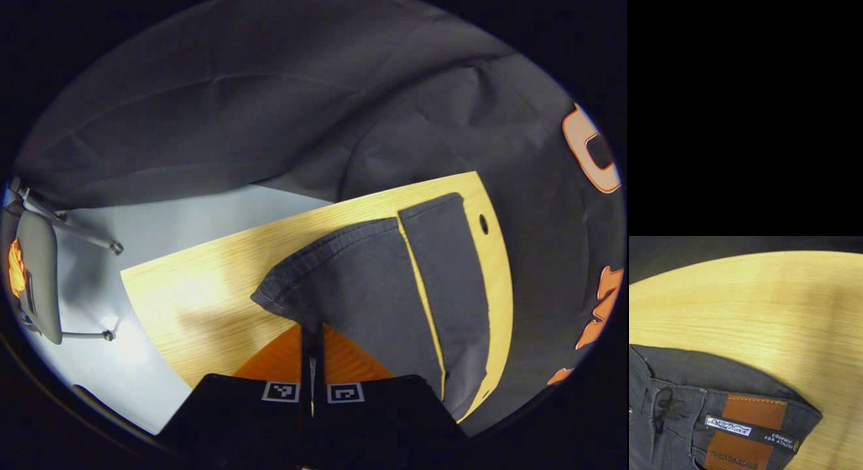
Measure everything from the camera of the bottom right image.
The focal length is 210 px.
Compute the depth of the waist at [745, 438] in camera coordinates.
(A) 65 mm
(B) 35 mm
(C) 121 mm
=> (C) 121 mm
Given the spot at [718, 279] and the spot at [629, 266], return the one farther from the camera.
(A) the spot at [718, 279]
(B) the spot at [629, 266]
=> (B) the spot at [629, 266]
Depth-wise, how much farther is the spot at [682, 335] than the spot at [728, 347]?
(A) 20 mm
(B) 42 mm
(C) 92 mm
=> (B) 42 mm
